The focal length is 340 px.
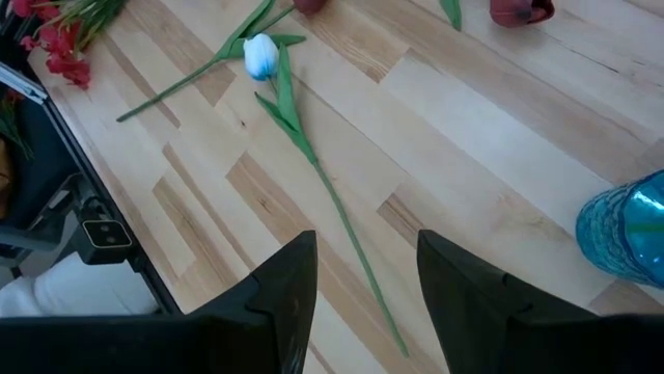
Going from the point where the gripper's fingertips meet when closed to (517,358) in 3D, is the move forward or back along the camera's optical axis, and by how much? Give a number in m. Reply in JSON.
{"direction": "back", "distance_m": 0.052}

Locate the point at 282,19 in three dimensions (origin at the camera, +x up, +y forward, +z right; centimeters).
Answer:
(18.4, 36.9, -6.0)

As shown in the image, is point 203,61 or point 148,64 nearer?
point 203,61

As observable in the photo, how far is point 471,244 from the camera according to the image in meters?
0.265

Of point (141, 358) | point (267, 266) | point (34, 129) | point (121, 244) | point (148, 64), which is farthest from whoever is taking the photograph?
point (34, 129)

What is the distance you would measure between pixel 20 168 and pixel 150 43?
991 millimetres

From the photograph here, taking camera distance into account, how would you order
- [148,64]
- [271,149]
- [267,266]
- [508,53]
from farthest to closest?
[148,64]
[271,149]
[508,53]
[267,266]

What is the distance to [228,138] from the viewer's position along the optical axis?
37.7 cm

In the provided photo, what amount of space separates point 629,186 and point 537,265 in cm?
9.2

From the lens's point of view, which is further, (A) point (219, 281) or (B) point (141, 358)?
(A) point (219, 281)

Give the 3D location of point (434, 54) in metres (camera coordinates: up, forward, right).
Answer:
(0.117, 0.297, 0.086)

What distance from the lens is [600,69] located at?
246mm

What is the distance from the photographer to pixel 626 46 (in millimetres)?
242

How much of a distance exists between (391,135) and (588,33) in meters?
0.166

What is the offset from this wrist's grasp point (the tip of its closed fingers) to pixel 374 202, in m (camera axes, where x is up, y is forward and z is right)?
(0.005, 0.192, 0.022)

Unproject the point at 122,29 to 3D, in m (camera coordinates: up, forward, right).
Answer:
(0.227, 0.482, -0.310)

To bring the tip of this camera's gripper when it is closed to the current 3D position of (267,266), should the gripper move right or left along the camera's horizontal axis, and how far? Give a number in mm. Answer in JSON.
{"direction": "left", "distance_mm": 27}

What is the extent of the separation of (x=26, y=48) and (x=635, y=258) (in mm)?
805

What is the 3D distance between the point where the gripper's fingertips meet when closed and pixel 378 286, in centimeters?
19.4

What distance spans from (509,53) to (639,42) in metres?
0.083

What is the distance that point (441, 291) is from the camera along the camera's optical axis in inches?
3.38

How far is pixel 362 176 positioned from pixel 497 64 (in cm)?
14.5

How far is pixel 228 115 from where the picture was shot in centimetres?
38.1

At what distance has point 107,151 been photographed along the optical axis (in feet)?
1.509

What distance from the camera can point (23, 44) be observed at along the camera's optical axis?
0.563m

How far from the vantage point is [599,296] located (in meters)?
0.229

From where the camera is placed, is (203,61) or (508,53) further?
(203,61)
